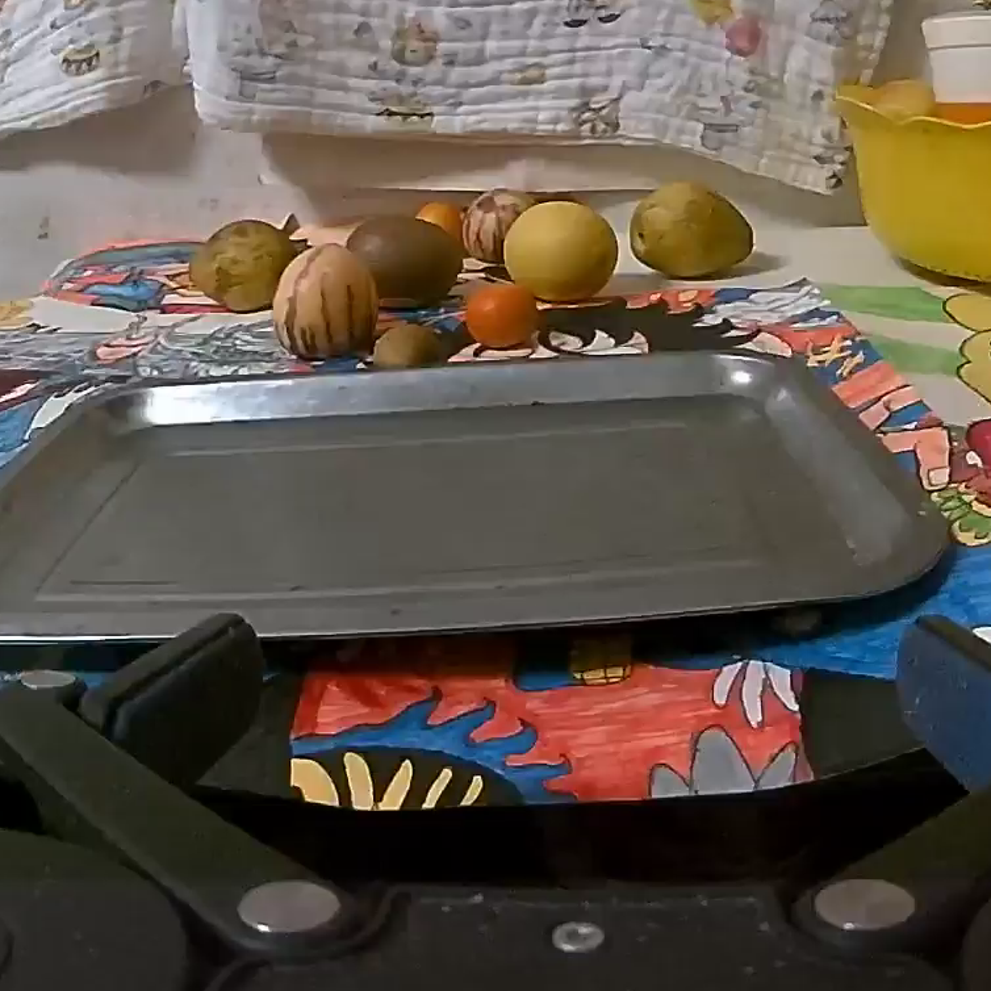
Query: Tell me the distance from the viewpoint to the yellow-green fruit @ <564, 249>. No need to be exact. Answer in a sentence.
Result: The range from the camera to the yellow-green fruit @ <564, 249> is 0.51 m.
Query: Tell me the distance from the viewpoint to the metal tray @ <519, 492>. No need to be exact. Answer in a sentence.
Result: The range from the camera to the metal tray @ <519, 492> is 0.32 m.
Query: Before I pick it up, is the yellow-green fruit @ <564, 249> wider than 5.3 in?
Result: No.
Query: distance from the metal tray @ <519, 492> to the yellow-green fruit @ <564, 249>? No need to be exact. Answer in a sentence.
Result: The distance of the metal tray @ <519, 492> from the yellow-green fruit @ <564, 249> is about 0.22 m.
